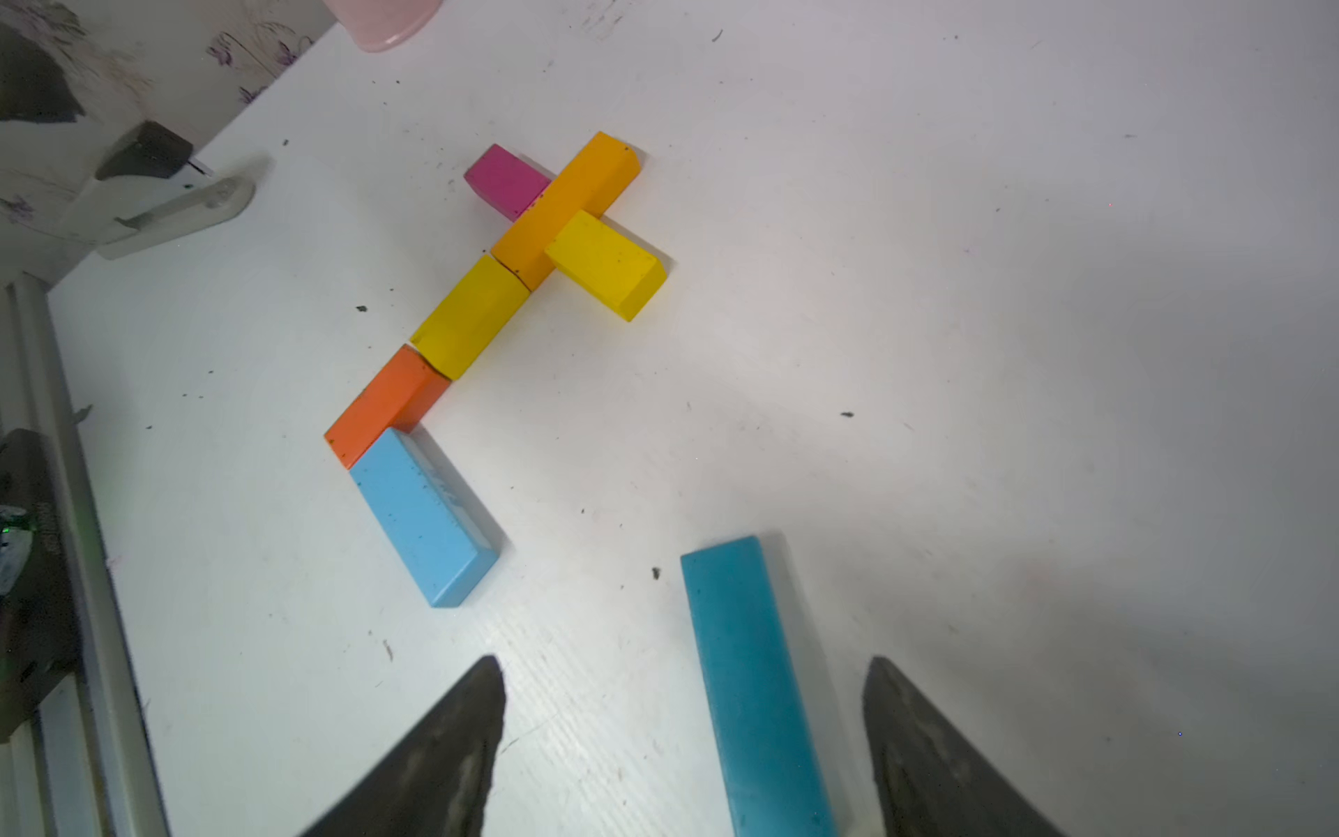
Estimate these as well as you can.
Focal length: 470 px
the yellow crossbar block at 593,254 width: 0.032 meters
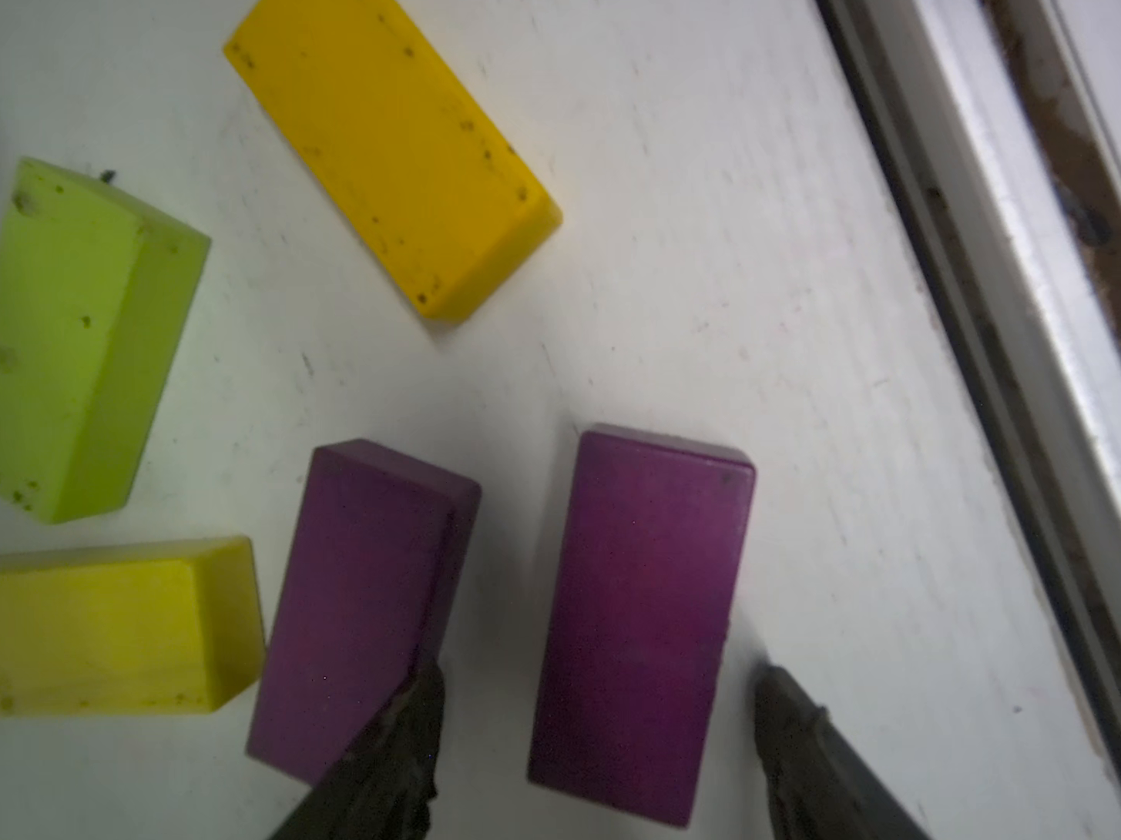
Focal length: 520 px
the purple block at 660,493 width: 0.029 meters
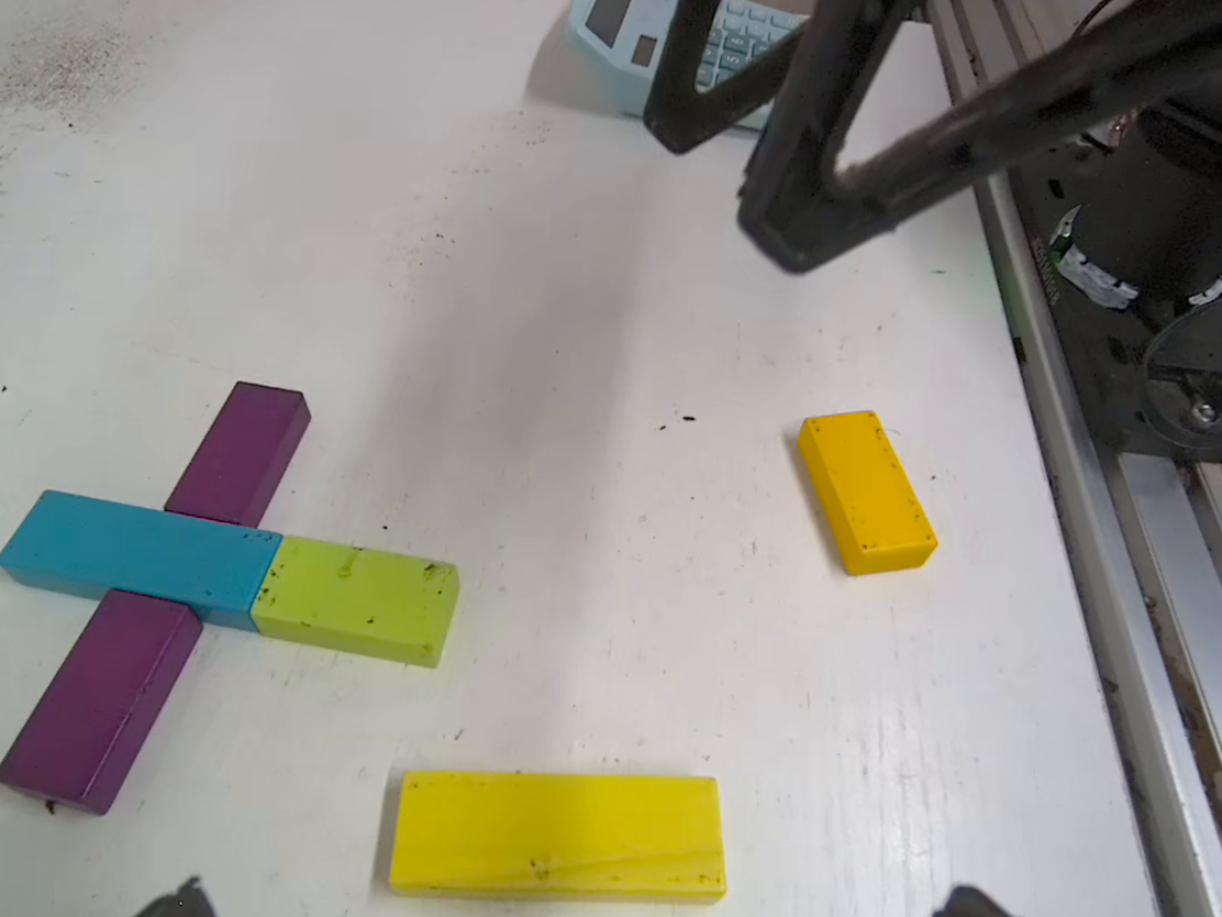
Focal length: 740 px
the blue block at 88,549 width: 0.028 meters
